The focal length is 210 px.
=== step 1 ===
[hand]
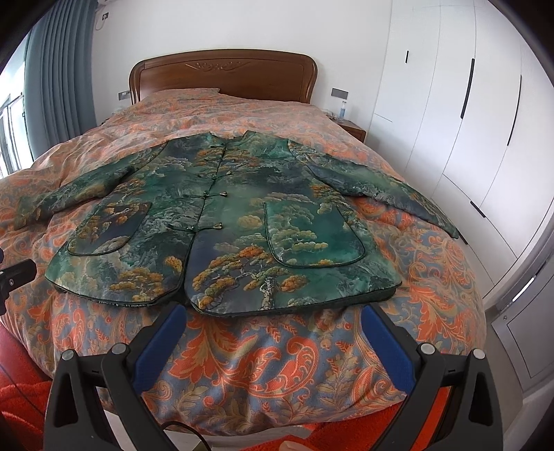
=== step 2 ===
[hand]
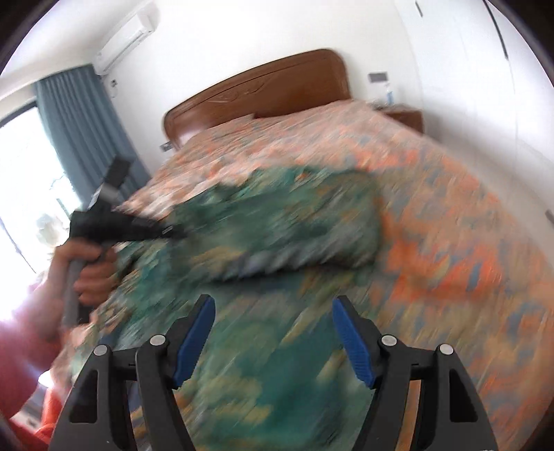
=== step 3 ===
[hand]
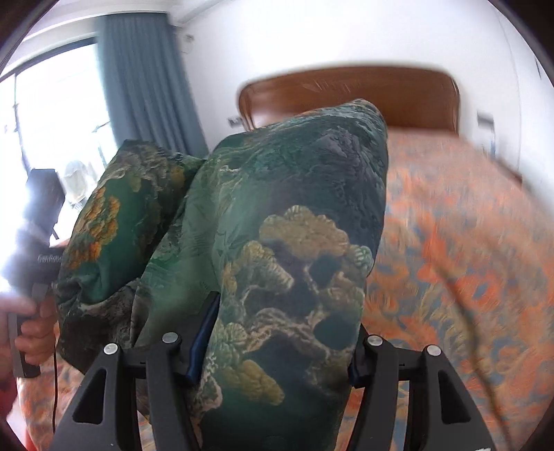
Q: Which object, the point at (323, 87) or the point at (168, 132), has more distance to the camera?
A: The point at (168, 132)
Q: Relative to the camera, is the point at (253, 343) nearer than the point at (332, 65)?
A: Yes
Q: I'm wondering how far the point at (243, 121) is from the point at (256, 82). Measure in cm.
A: ~36.2 cm
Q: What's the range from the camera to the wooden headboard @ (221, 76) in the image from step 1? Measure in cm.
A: ~144.6 cm
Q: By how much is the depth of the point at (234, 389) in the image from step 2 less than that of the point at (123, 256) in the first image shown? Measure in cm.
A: 7.9 cm
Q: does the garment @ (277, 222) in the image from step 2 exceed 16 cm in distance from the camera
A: Yes
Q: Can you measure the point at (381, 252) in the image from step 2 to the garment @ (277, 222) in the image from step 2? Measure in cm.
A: ~16.5 cm
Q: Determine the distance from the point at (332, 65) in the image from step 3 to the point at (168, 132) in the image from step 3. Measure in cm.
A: ~153.2 cm
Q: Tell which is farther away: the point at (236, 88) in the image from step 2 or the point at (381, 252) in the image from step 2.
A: The point at (236, 88) in the image from step 2
